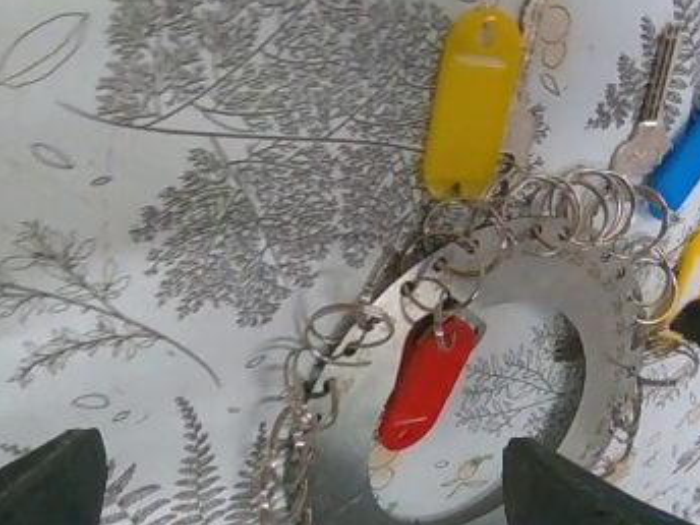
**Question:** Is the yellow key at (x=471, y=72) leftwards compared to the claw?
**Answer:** nope

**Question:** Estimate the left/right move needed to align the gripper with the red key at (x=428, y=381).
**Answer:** The lateral shift required before the jaws line up with the red key at (x=428, y=381) is 3.6cm right.

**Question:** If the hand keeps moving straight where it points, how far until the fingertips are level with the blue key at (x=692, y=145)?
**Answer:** The remaining forward travel before the fingers are even with the blue key at (x=692, y=145) is 13.3cm.

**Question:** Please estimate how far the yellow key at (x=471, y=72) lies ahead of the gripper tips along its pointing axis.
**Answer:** The gripper's remaining advance to be level with the yellow key at (x=471, y=72) is 9.9cm.

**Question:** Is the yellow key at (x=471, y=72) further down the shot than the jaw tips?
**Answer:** Nope.

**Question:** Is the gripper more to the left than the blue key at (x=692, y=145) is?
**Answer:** yep

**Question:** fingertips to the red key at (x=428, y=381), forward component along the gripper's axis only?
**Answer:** The axial distance from the jaws to the red key at (x=428, y=381) is 6.3cm.

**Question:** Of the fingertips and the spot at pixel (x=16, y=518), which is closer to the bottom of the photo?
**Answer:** The spot at pixel (x=16, y=518) is closer to the bottom edge than the fingertips.

